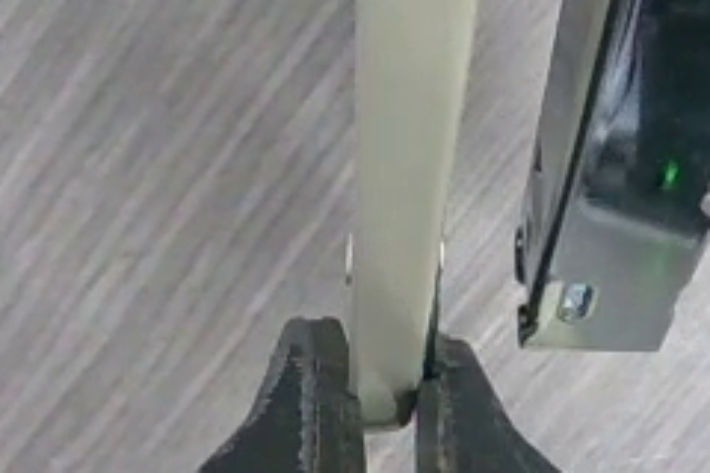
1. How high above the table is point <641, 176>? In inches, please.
It's 3.5 in up.
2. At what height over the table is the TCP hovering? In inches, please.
I'd estimate 2.6 in.
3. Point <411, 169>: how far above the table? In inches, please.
It's 4.8 in up.
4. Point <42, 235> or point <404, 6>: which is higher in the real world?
It's point <404, 6>.
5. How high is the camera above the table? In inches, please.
It's 8.3 in up.
